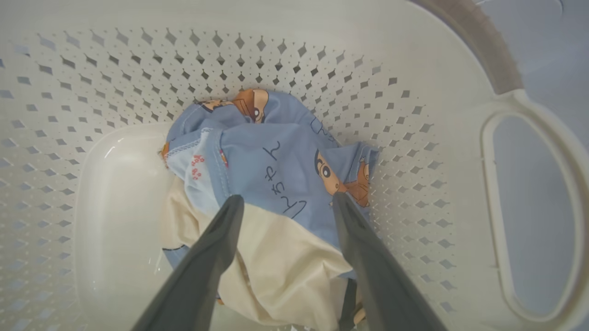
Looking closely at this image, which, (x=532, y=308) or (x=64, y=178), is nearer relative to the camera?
(x=532, y=308)

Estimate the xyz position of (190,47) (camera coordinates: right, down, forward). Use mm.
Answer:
(-57, -64, 124)

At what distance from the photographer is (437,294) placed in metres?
0.141

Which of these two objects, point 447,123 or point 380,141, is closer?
point 447,123

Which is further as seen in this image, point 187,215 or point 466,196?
point 187,215

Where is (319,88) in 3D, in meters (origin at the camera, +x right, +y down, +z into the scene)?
(0.019, -0.052, 0.161)

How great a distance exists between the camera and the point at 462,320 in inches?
4.80

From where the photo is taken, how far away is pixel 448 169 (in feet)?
0.432

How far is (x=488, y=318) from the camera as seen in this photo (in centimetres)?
10.9

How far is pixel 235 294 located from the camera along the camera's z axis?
0.500ft

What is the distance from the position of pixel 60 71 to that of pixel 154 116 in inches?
2.59

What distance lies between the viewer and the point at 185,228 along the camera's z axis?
169 millimetres

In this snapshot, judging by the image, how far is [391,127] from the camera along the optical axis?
0.535 ft

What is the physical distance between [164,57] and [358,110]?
0.133 metres

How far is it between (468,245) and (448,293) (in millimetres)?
35

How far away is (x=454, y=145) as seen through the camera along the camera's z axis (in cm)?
12.6

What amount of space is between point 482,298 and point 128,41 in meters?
0.229

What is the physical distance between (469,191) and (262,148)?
117 mm

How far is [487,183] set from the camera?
0.367 feet

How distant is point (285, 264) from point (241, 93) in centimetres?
12.0

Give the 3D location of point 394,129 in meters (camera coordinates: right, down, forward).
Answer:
(0.072, -0.023, 0.162)
